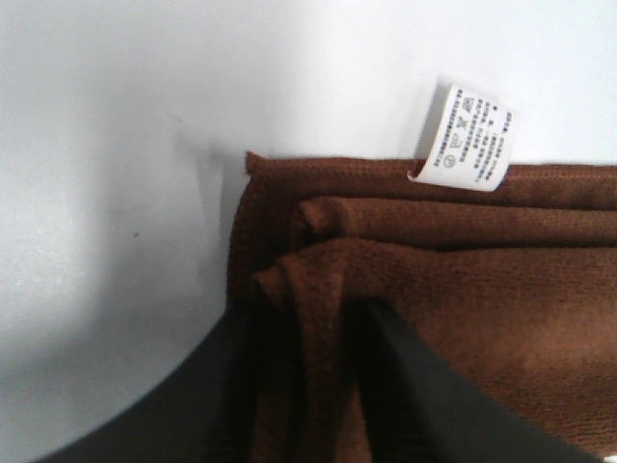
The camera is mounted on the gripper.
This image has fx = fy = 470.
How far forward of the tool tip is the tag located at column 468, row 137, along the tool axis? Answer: Close to 31 millimetres.
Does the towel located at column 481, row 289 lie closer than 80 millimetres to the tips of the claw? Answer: Yep
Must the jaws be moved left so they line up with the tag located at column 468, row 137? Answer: Nope
